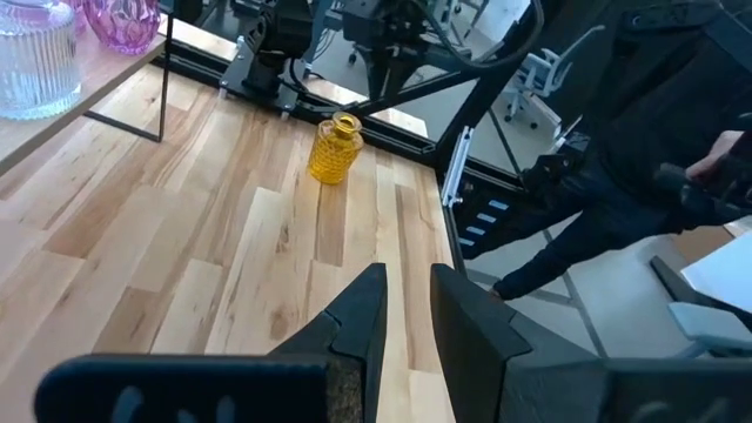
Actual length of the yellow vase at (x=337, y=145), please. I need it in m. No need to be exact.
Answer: I'd guess 0.11 m.
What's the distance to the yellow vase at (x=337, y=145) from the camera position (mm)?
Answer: The camera is 561 mm from the yellow vase at (x=337, y=145).
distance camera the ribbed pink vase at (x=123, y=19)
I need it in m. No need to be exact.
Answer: The depth is 0.35 m.
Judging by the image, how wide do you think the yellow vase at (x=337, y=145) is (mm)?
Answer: About 66 mm.
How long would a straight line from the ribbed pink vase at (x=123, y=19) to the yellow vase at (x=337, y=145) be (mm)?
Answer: Around 287 mm, point to point.
